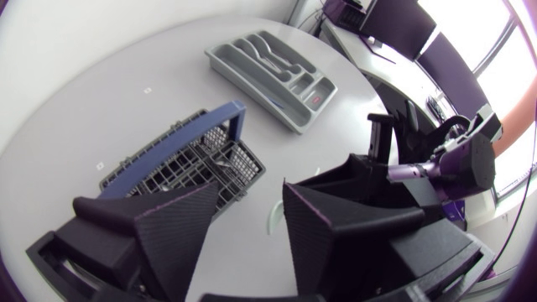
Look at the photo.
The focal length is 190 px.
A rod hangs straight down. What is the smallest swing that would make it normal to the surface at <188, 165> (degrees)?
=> 6 deg
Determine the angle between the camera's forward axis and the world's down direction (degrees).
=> 32 deg
